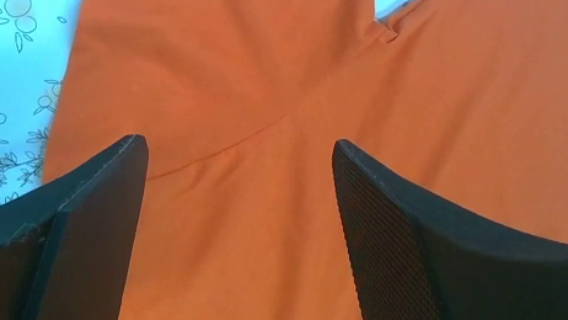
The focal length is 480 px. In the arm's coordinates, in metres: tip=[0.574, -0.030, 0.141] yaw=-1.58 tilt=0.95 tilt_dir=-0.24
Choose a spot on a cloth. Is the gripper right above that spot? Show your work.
Cloth: pixel (493, 90)
Where the gripper would land: (169, 130)
Error right in the picture ≈ 0.223 m
Error up in the picture ≈ 0.026 m
Picture right, in the arm's axes = (cos(yaw), sin(yaw)) = (cos(-1.58), sin(-1.58)) = (-0.009, -1.000)
Picture up, in the arm's axes = (-sin(yaw), cos(yaw)) = (1.000, -0.009)
Move = error right × picture right + error up × picture up = 0.223 × (-0.009, -1.000) + 0.026 × (1.000, -0.009) = (0.024, -0.223) m
New position = tip + move = (0.574, -0.030) + (0.024, -0.223) = (0.598, -0.253) m
Length of the move = √(0.024² + (-0.223)²) = 0.224 m
Lined up (within 0.02 m)? 0.224 ≥ 0.02, so no
